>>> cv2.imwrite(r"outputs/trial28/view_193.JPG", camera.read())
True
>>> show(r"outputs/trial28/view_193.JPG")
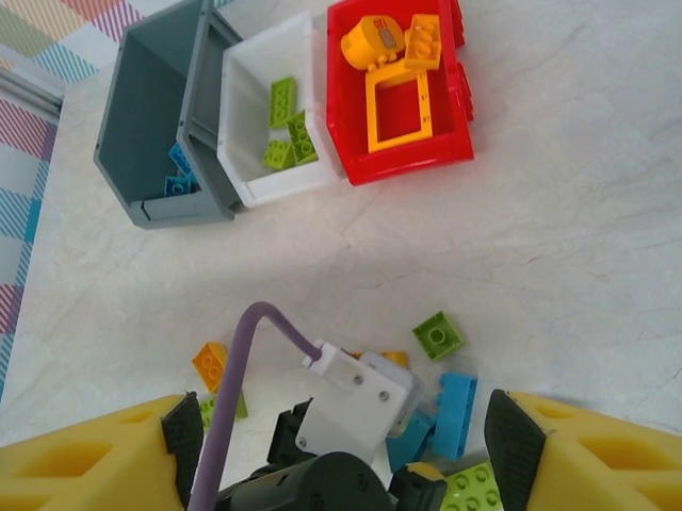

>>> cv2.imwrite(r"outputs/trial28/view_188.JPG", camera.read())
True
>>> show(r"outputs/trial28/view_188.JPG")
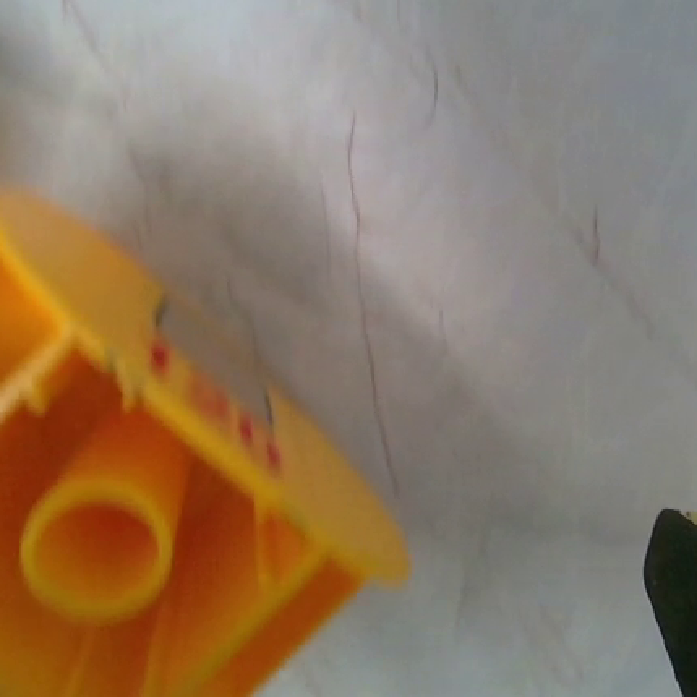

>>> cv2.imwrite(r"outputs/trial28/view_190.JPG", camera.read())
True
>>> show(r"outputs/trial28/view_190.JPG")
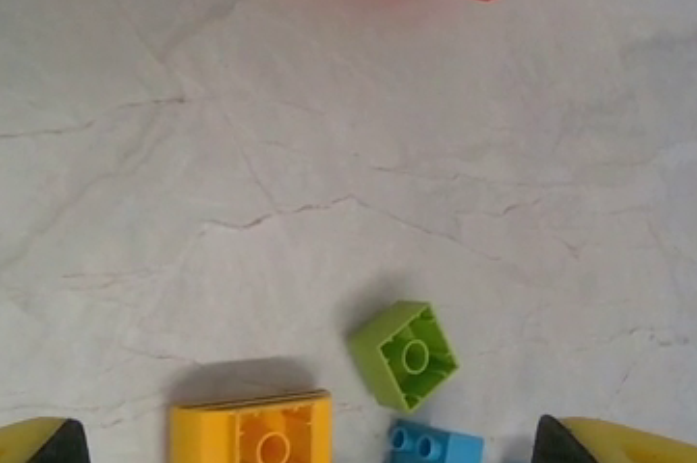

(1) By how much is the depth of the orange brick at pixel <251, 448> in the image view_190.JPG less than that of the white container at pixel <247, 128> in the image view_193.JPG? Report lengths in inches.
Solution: 9.0 inches
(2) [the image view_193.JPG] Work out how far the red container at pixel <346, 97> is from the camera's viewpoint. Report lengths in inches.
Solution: about 15.9 inches
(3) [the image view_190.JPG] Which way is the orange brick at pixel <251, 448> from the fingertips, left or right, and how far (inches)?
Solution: left: 0.7 inches
